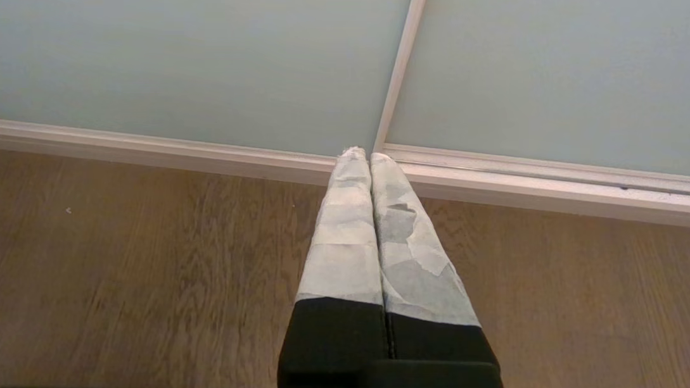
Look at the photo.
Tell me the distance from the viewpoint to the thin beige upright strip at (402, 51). It's 52.4 cm away.
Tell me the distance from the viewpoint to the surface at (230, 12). It's 46.4 cm away.
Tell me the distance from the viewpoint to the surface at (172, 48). It's 51.6 cm away.
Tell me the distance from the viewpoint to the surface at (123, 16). It's 47.0 cm away.
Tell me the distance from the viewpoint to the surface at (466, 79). It's 55.9 cm away.
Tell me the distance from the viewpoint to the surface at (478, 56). It's 52.1 cm away.
